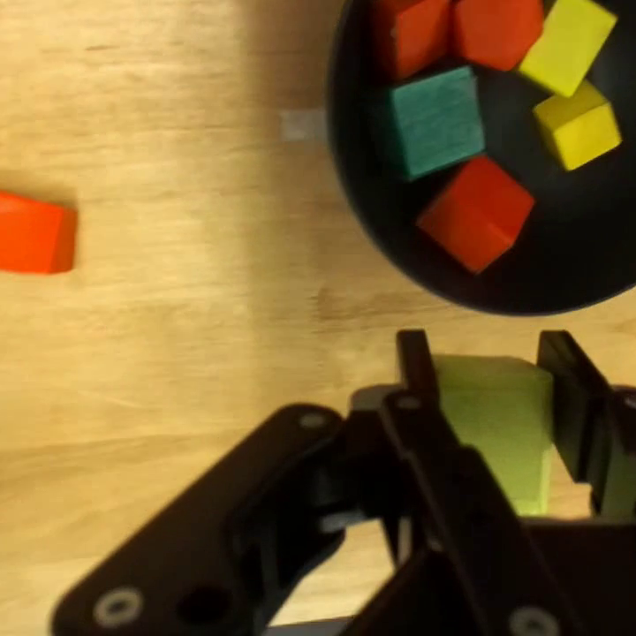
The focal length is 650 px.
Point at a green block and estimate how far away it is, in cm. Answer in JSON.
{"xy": [439, 124], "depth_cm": 27.1}
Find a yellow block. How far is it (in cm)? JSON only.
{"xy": [494, 424], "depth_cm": 15.0}
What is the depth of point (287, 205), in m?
0.309
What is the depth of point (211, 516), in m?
0.093
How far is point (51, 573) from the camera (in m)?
0.370
